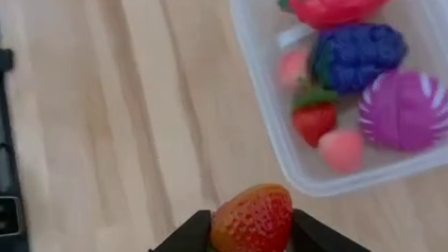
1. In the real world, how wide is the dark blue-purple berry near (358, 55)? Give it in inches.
Maybe 2.3 in.
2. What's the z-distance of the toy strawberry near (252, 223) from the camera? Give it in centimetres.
I'd say 9.3 cm.
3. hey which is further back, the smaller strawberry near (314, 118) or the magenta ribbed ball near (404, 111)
The smaller strawberry lies farther out.
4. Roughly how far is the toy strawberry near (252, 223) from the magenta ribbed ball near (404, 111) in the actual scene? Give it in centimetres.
approx 15.9 cm
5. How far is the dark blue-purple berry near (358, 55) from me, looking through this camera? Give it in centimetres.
I'd estimate 21.5 cm.
